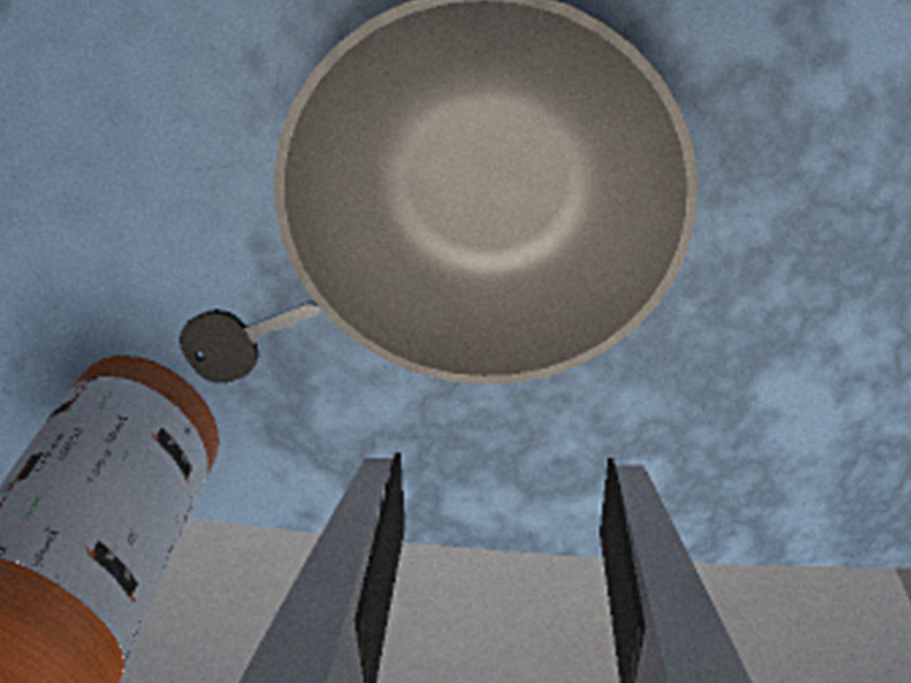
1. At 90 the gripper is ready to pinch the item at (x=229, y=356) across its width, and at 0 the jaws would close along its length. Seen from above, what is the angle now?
22°
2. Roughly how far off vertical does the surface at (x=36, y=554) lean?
0°
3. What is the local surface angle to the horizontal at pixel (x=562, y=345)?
59°
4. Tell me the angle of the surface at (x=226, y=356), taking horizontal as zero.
0°
